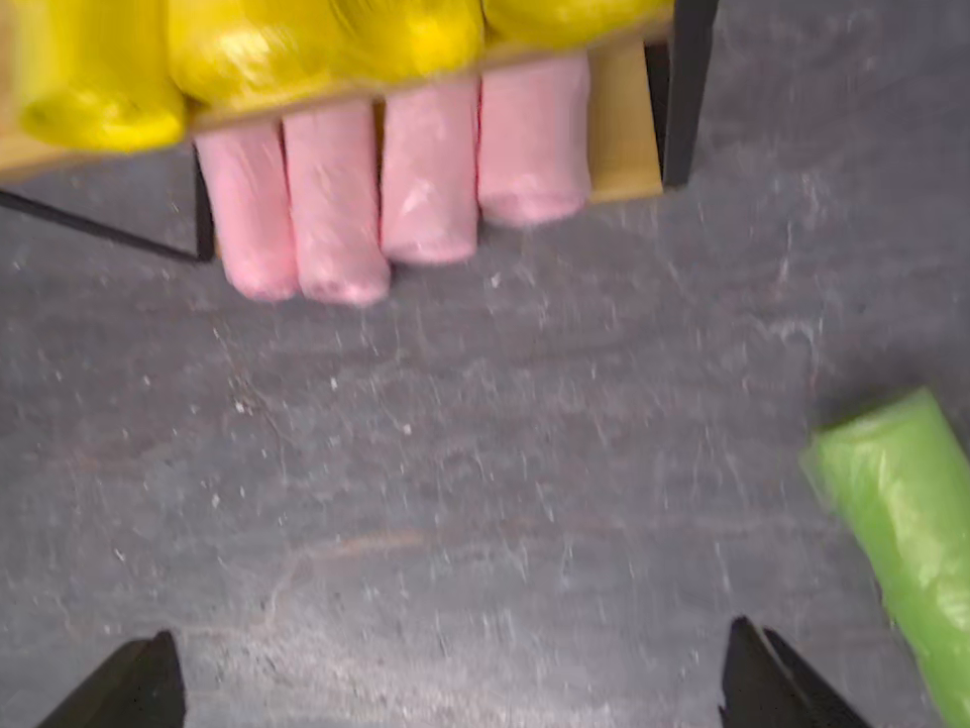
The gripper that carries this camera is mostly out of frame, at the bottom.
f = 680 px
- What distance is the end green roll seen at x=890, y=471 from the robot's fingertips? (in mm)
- 269 millimetres.
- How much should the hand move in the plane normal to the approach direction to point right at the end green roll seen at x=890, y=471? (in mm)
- Right: 188 millimetres and down: 98 millimetres.
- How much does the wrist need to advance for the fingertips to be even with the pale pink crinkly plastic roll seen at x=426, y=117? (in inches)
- 11.6 inches.
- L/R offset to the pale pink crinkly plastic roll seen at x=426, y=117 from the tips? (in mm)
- Left: 11 millimetres.
